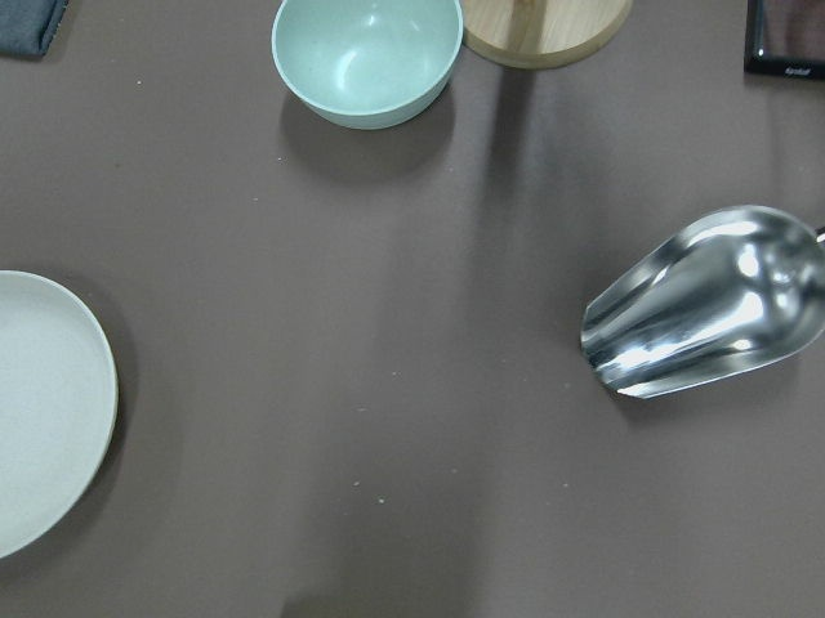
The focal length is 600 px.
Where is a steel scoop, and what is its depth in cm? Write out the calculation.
Position in the image: (726, 301)
Edges: (685, 228), (727, 375)
Size in pixels = √((727 − 685)² + (375 − 228)²) = 153 px
Real size ≈ 9.3 cm
Depth = focal length × real size ÷ size in pixels = 600 × 9.3 ÷ 153 = 36.5 cm
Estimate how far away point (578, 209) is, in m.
0.415
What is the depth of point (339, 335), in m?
0.413
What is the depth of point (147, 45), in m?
0.493
